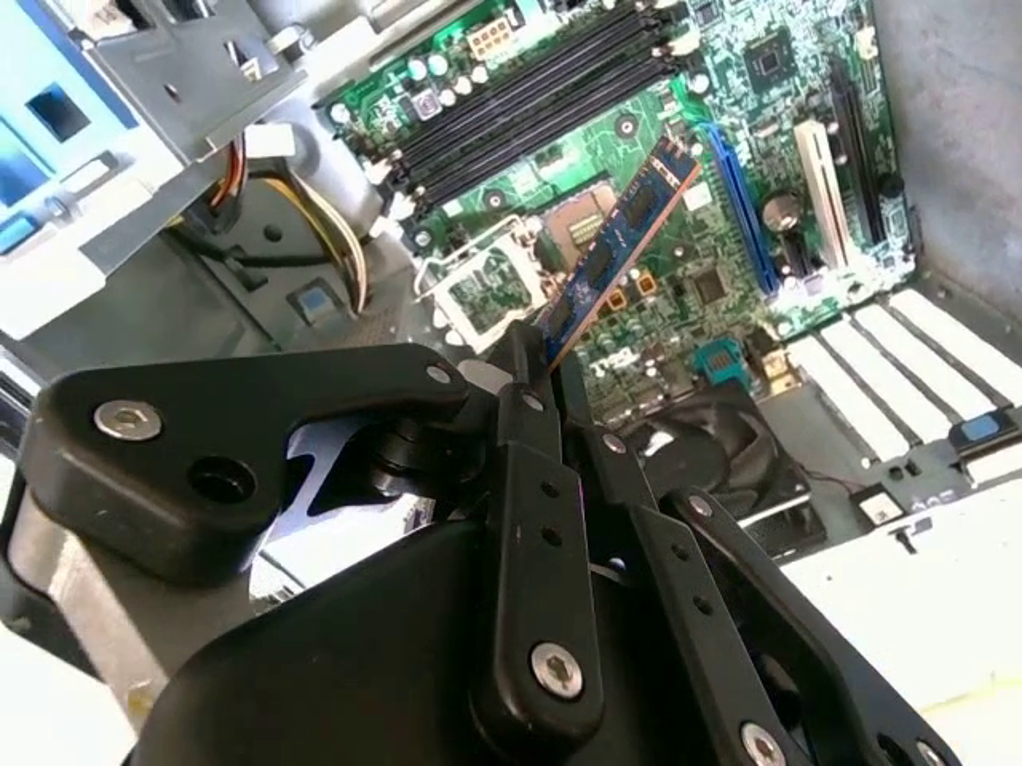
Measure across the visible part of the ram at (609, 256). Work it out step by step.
Actual span ~ 5.2 cm
Opposite edges: (547, 345), (683, 151)
Apparent span = sqrt((683 - 547)**2 + (345 - 151)**2) = 237 px
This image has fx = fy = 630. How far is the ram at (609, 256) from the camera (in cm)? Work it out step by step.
Distance = focal length * actual span / apparent span = 630 * 5.2 / 237 = 13.8 cm
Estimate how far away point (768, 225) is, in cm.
33.9
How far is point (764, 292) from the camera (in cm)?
36.2
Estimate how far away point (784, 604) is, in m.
0.096
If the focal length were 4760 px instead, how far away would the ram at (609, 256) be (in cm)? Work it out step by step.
Distance = focal length * actual span / apparent span = 4760 * 5.2 / 237 = 104.4 cm
